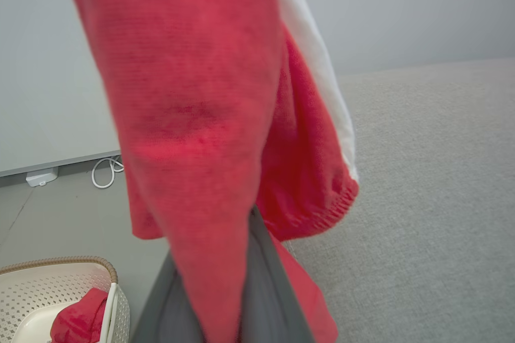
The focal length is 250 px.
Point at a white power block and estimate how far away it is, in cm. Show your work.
Position in the image: (41, 177)
Edge pixels: (26, 180), (57, 174)
Size in pixels = sqrt((57 - 26)^2 + (180 - 174)^2) = 32 px
Real size: about 10.3 cm
Distance = focal length * real size / size in pixels = 250 * 10.3 / 32 = 80.5 cm
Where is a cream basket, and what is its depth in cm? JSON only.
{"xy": [41, 264], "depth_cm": 44.6}
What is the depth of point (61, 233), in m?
0.69
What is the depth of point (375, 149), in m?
0.29
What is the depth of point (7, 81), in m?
0.63
